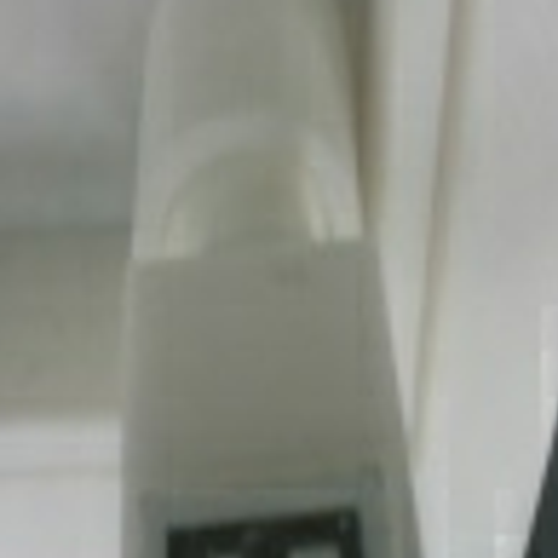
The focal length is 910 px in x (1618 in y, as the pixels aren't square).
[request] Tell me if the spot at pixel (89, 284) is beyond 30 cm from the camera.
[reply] No
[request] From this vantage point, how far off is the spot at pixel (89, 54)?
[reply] 14.6 cm
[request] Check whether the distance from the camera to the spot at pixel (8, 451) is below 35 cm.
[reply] Yes
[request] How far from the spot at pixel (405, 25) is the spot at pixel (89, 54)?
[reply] 5.5 cm
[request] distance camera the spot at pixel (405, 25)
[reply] 11.8 cm
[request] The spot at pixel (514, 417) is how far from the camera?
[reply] 15.0 cm
